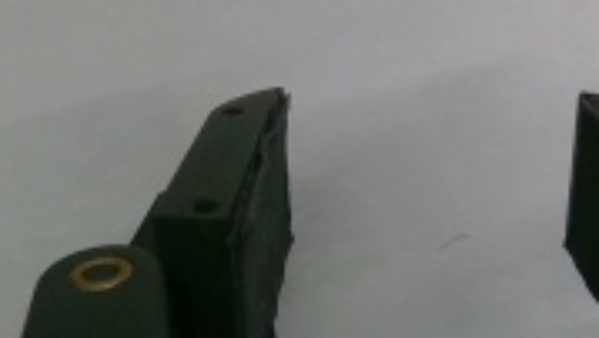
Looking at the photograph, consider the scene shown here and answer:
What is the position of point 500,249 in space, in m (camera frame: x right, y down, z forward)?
(0.035, 0.014, 0.125)

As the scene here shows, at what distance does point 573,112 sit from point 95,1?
91mm

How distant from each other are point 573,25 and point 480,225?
4.6 cm

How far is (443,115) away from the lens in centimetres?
13.1

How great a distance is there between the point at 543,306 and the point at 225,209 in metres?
0.073

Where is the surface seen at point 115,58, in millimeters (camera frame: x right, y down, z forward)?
(-32, -20, 131)

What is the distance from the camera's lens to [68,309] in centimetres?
6.6

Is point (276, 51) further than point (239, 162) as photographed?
Yes

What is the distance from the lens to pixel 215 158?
82mm

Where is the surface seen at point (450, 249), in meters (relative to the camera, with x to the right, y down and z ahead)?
(0.026, 0.014, 0.125)

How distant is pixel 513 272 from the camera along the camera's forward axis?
12.4 cm

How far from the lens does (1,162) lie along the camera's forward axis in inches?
4.93

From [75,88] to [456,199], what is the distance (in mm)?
69

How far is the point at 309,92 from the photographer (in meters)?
0.131

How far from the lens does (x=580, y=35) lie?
0.450 feet

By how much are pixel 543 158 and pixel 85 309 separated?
91mm

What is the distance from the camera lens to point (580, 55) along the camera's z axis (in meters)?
0.136

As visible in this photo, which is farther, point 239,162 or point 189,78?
point 189,78

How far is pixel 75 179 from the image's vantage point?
125 mm
